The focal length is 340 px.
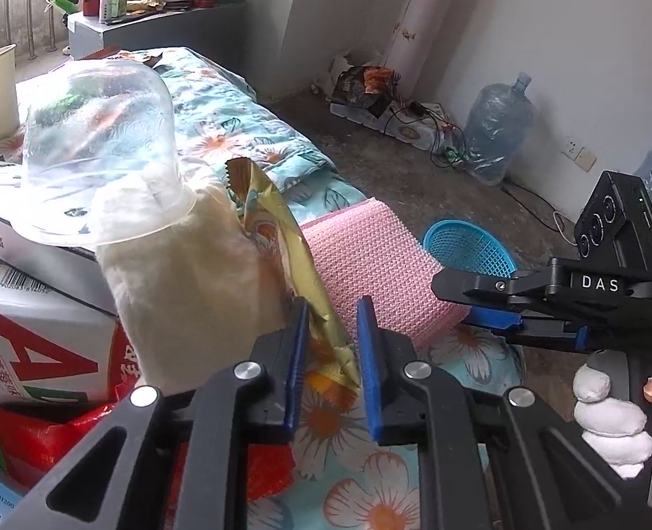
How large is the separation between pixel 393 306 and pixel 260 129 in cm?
20.8

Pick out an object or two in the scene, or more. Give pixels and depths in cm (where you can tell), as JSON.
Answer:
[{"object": "blue basket", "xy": [471, 249], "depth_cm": 78.6}, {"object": "floral quilt", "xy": [371, 514], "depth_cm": 14.2}, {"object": "strawberry drink bottle", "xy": [1, 343]}, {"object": "cream cloth-like wad", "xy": [184, 282], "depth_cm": 11.0}, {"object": "upturned clear plastic cup", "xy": [98, 149]}, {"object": "yellow snack wrapper", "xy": [291, 254]}]

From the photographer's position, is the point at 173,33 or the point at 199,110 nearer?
the point at 199,110

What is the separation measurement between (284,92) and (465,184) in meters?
0.862

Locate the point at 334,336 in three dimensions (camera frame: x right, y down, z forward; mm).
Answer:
(3, 29, 134)

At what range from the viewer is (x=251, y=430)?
7.2 centimetres

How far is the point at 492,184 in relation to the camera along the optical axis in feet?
4.368

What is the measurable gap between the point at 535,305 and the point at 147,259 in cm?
17.5

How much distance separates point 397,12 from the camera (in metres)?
1.269

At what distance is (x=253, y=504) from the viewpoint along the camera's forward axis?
136 millimetres

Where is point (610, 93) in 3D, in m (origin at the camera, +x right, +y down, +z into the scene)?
(1.234, -0.688, 0.921)

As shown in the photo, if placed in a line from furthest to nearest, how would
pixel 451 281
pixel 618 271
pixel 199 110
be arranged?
pixel 199 110 → pixel 451 281 → pixel 618 271

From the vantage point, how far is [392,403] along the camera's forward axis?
0.077 metres

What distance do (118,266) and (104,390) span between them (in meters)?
0.055

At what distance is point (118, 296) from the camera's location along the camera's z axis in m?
0.088

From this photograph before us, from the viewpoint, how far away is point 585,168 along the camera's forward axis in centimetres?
118.8

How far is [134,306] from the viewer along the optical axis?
0.296 ft

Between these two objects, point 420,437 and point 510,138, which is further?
point 510,138
